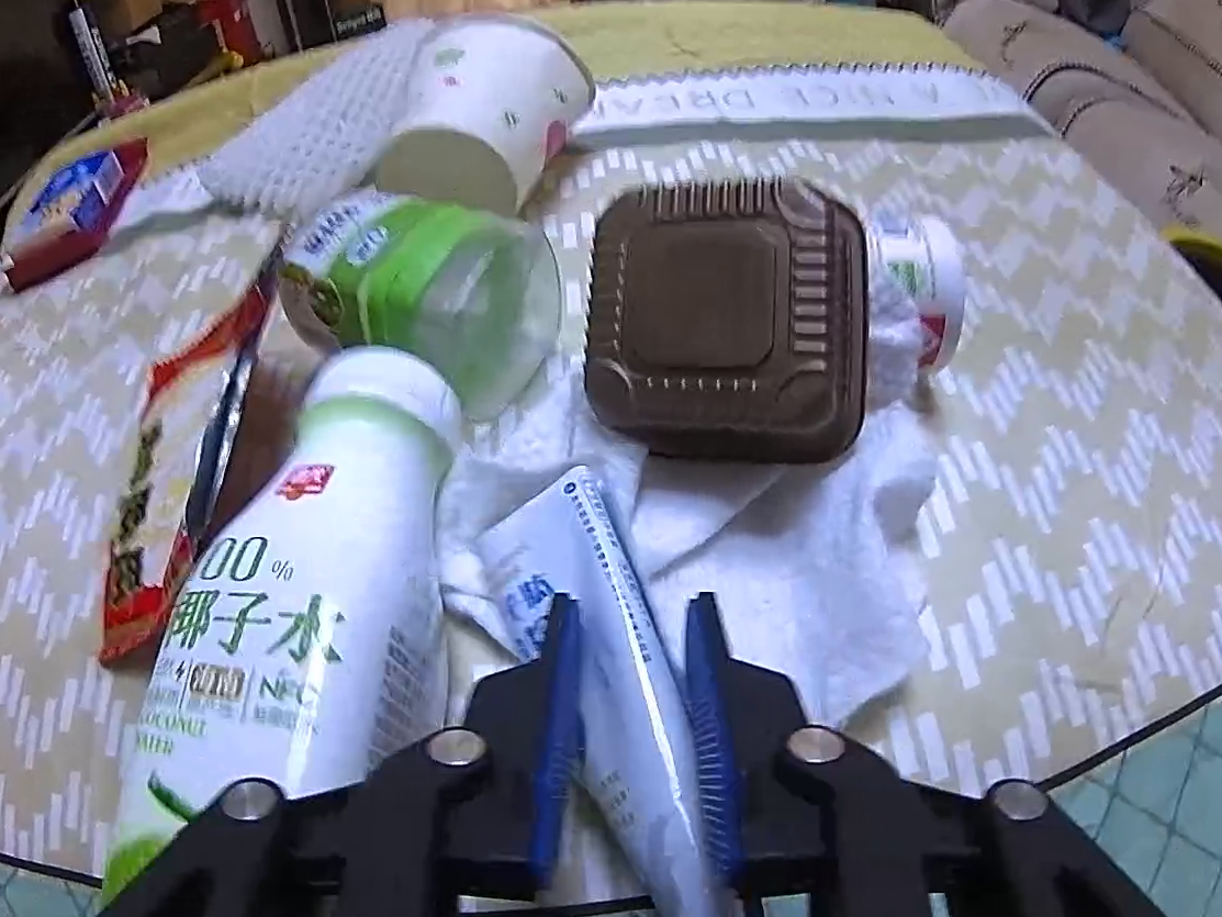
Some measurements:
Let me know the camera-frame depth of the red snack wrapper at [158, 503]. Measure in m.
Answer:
0.149 m
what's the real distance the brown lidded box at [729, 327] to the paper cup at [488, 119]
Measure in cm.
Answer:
12.0 cm
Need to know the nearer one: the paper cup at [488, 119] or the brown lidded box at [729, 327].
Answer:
the brown lidded box
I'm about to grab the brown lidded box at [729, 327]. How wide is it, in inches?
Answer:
2.6 in
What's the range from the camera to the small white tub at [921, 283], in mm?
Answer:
161 mm
